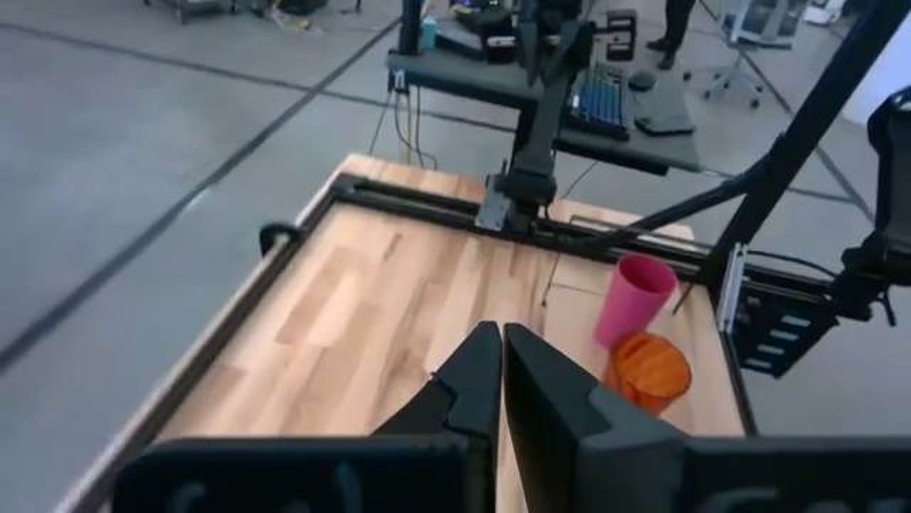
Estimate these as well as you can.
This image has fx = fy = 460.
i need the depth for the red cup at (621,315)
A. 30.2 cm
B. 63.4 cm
B.
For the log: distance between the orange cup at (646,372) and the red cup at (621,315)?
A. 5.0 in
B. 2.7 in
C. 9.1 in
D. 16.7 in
A.
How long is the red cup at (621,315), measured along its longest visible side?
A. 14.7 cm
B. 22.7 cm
A.
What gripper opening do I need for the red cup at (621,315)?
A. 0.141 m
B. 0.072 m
B.
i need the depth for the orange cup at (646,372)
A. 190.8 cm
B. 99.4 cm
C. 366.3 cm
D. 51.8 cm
D.
